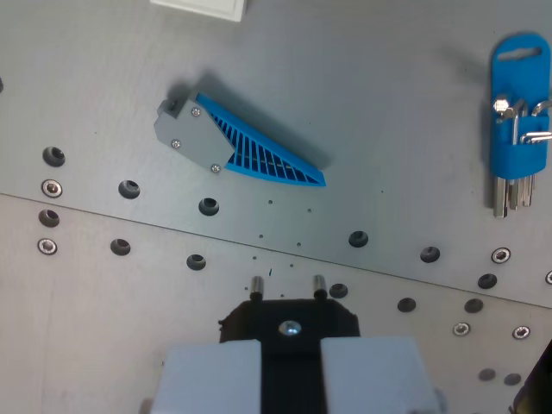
metal plate (x, y) = (379,103)
